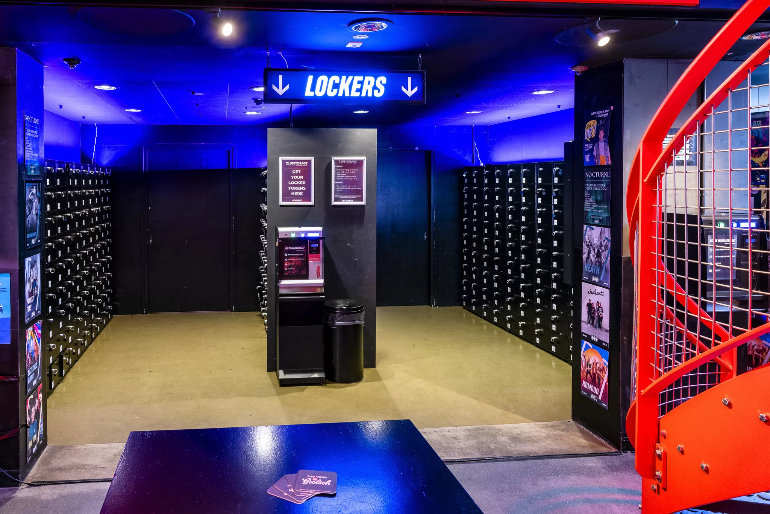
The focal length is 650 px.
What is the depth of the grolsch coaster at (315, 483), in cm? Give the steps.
Edges: (295, 479), (336, 483)
Real span ≈ 13.5 cm
Apparent span = √((336 − 295)² + (483 − 479)²) = 41 px
Depth = focal length × real span ÷ apparent span = 650 × 13.5 ÷ 41 = 214.0 cm
